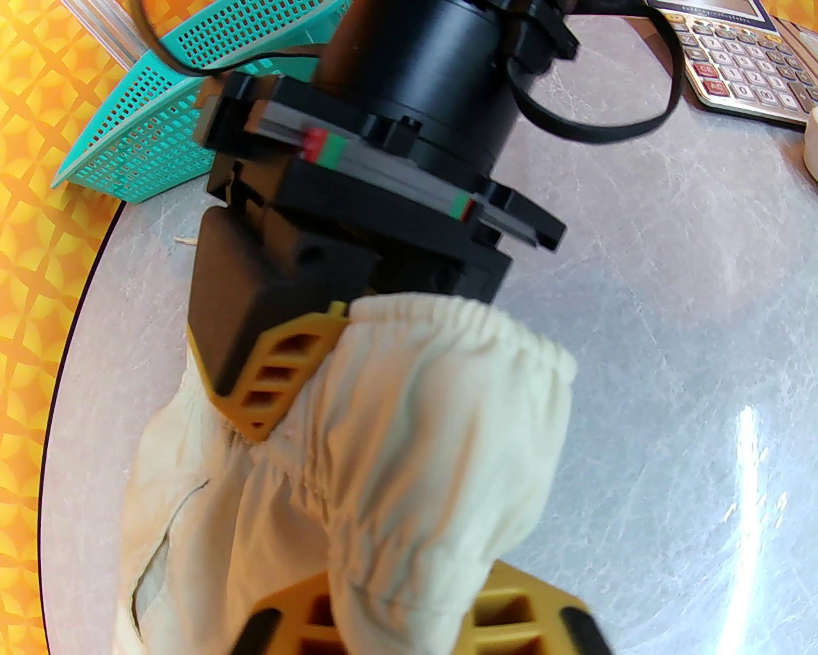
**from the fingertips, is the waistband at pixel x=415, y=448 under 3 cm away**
No

